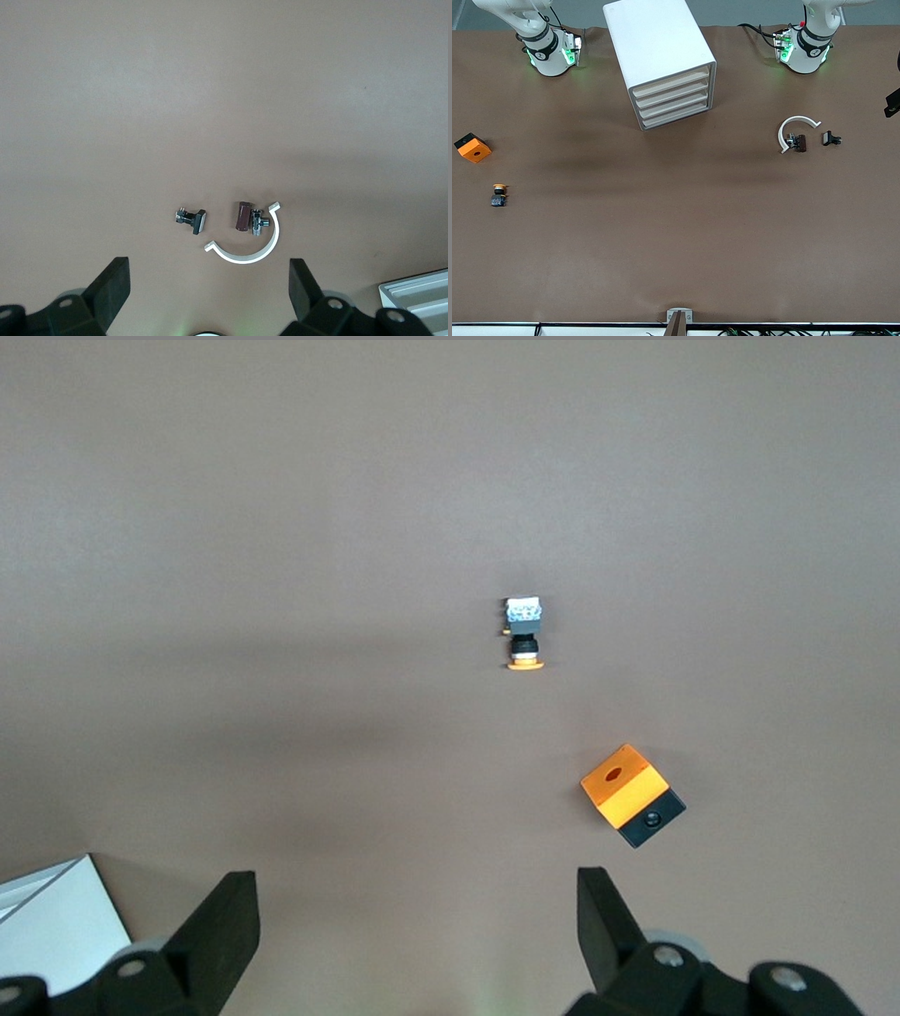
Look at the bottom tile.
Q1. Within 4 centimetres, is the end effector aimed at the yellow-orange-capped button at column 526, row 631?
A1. No.

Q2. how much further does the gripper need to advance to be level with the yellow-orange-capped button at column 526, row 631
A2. Approx. 41.2 centimetres.

